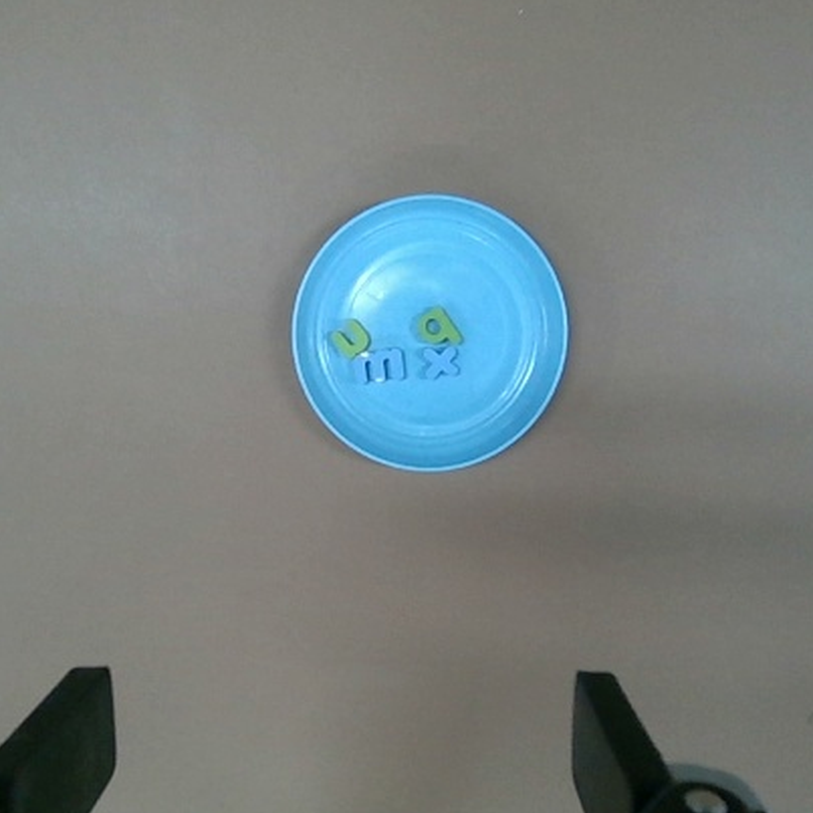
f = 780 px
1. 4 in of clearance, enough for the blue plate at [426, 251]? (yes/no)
No
